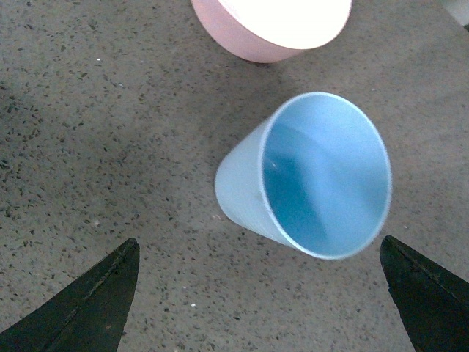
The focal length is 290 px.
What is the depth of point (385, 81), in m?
0.279
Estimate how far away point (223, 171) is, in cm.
17.4
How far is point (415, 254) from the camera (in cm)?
8.7
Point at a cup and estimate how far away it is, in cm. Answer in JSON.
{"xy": [238, 23], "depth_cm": 16.7}
